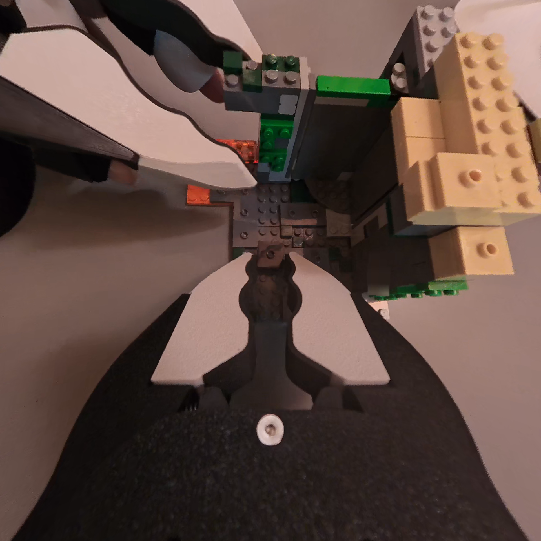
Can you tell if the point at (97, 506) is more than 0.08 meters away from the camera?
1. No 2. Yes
1
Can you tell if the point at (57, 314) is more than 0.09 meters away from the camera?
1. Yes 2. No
1
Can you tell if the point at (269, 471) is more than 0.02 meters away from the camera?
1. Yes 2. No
1
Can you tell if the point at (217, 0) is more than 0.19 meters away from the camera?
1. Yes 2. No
2
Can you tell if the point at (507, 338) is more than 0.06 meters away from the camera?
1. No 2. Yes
2
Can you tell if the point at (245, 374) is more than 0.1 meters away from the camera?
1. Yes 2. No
2
